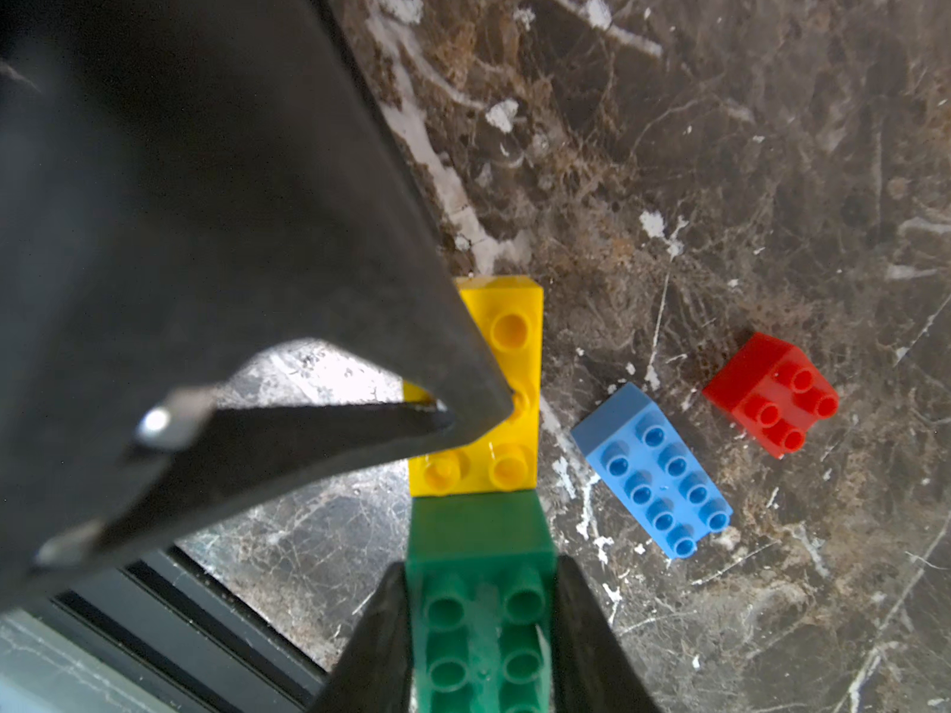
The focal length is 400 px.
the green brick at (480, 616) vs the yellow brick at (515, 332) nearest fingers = green brick
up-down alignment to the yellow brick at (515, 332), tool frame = up: 0.053 m
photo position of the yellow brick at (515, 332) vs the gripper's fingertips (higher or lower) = higher
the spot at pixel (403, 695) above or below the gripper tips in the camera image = below
